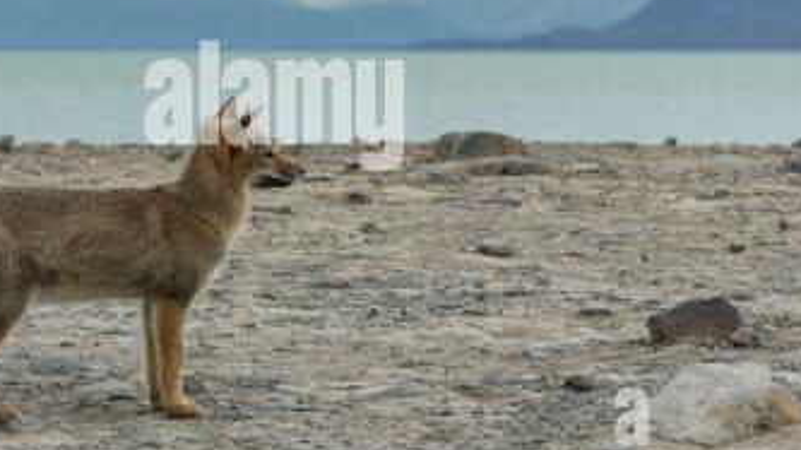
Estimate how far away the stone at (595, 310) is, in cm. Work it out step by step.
Edge pixels: (578, 311), (613, 312)
Actual span ≈ 30.1 cm
Span in the image = √((613 - 578)² + (312 - 311)²) = 35 px
Focal length ≈ 2170 px
Depth = focal length × actual span / span in the image = 2170 × 30.1 / 35 = 1866.2 cm
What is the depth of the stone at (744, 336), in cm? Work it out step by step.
Edge pixels: (727, 337), (762, 337)
Actual span ≈ 26.1 cm
Span in the image = 762 - 727 = 35 px
Depth = focal length × actual span / span in the image = 2170 × 26.1 / 35 = 1618.2 cm
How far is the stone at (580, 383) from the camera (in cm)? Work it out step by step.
Edge pixels: (562, 383), (598, 383)
Actual span ≈ 24.6 cm
Span in the image = 598 - 562 = 36 px
Depth = focal length × actual span / span in the image = 2170 × 24.6 / 36 = 1482.8 cm
